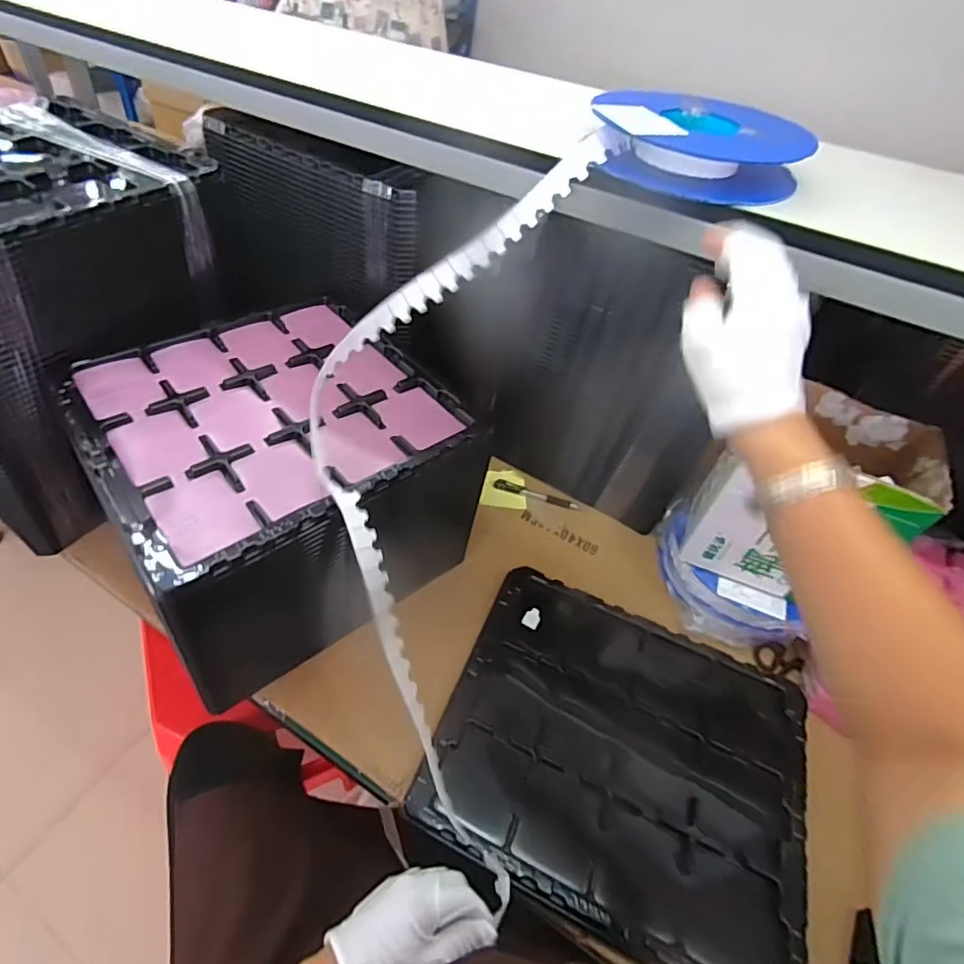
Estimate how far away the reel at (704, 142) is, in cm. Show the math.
Edges: (591, 108), (816, 152)
Real size ≈ 22.1 cm
Size in pixels = √((816 - 591)² + (152 - 108)²) = 229 px
Focal length ≈ 550 px
Distance from the camera = focal length × real size / size in pixels = 550 × 22.1 / 229 = 53.1 cm
